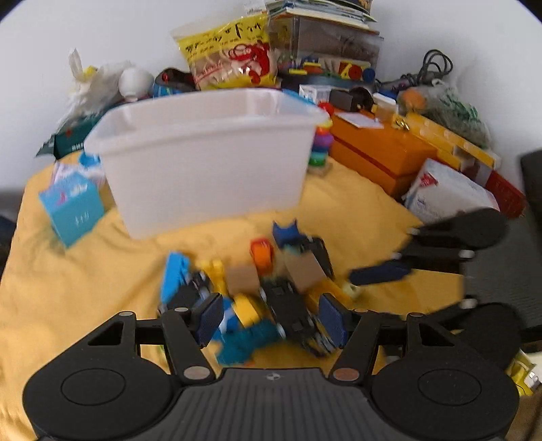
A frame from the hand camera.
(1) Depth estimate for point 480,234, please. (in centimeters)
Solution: 13.6
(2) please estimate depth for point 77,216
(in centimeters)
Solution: 27.3
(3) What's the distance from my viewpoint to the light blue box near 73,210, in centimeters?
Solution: 26.4
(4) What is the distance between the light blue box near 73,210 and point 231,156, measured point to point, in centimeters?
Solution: 23.0
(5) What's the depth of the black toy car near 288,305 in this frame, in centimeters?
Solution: 20.8
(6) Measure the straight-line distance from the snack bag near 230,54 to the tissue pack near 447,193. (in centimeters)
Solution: 58.8
